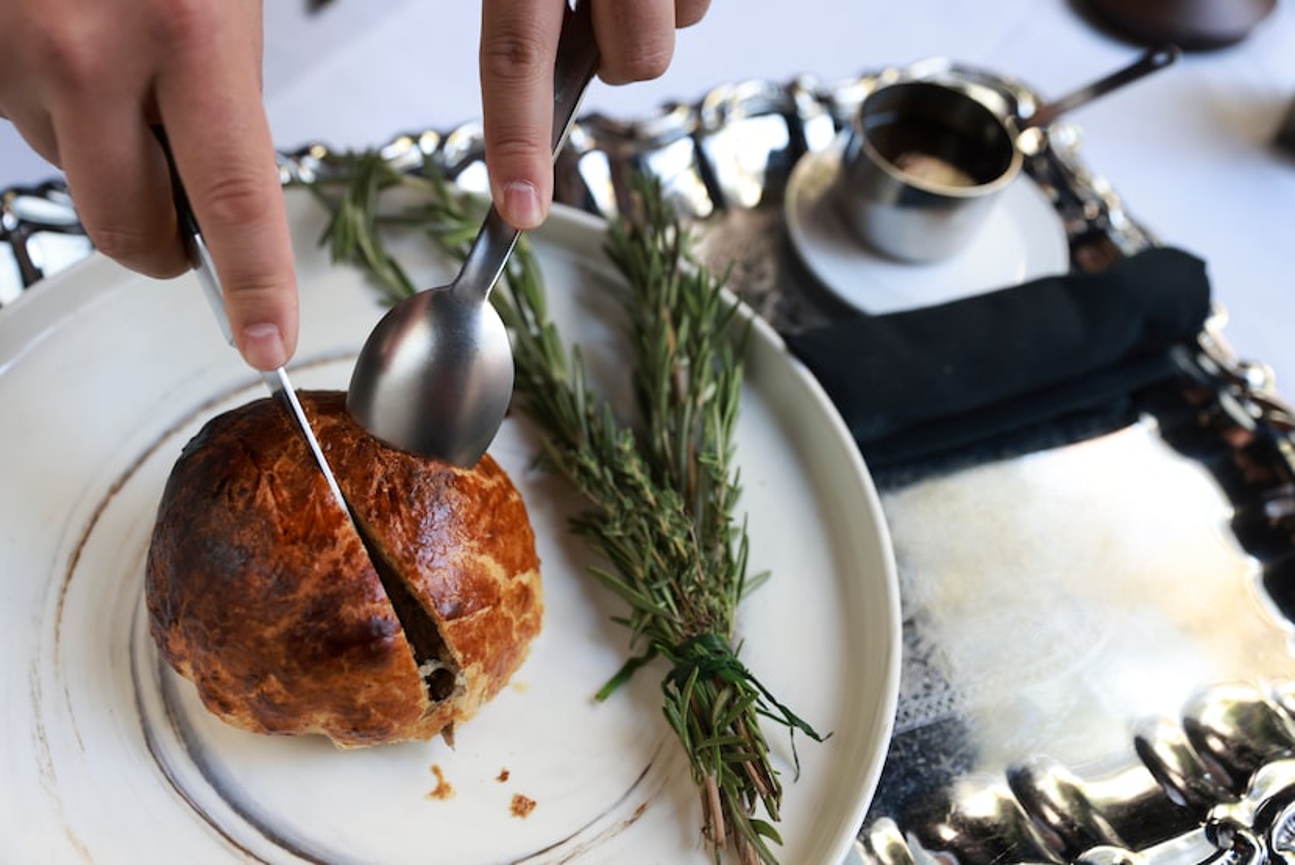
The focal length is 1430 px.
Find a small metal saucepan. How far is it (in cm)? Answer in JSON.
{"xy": [943, 160], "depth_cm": 55.3}
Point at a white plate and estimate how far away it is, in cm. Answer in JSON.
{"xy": [932, 283], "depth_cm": 54.4}
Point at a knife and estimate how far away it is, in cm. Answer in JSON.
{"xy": [222, 317], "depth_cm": 36.3}
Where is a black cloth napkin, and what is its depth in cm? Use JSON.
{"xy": [1005, 356], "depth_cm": 49.2}
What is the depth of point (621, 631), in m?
0.433
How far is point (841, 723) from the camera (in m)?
0.415
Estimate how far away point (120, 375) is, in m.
0.452
